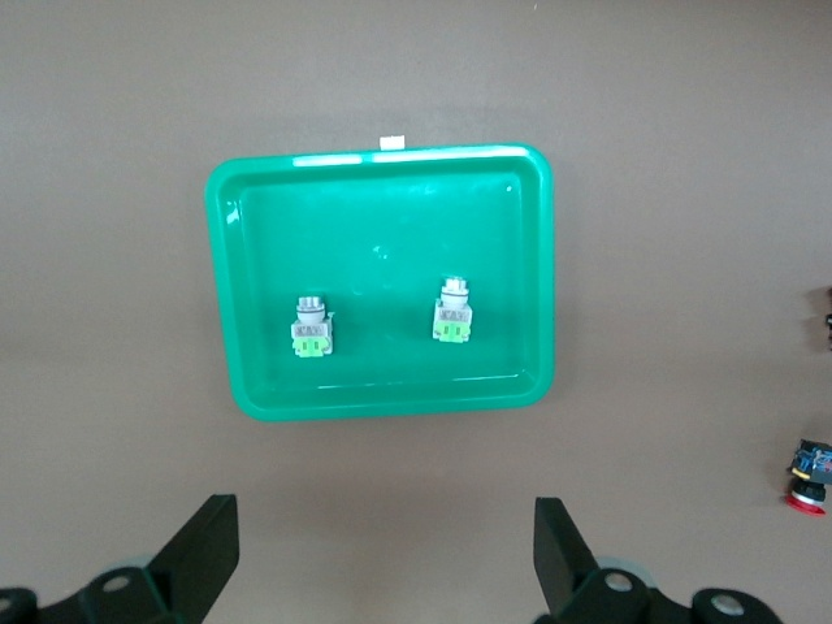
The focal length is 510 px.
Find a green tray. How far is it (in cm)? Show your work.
Pixel: (365, 230)
Opposite edges: (218, 292), (552, 273)
Apparent size = √((552 - 218)² + (292 - 273)²) = 335 px
Actual size ≈ 33.0 cm
Depth = focal length × actual size / apparent size = 510 × 33.0 / 335 = 50.2 cm
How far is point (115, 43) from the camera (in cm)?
47.4
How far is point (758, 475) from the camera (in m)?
0.58
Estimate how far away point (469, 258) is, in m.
0.52
